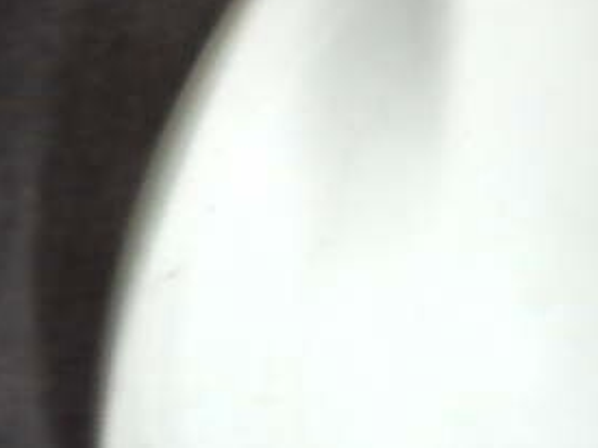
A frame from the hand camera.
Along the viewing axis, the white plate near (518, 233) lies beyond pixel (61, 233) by 45 millimeters.
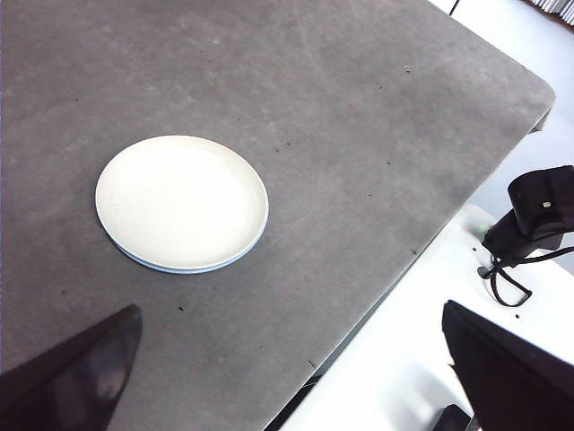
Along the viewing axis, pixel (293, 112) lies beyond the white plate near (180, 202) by 147 millimeters.
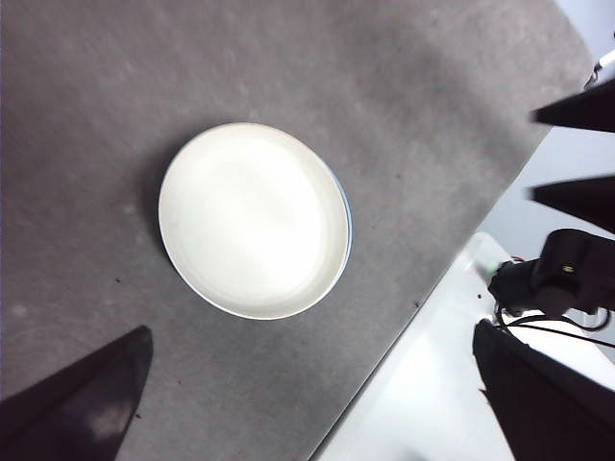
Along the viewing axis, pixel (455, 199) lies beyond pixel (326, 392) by 129 millimeters.
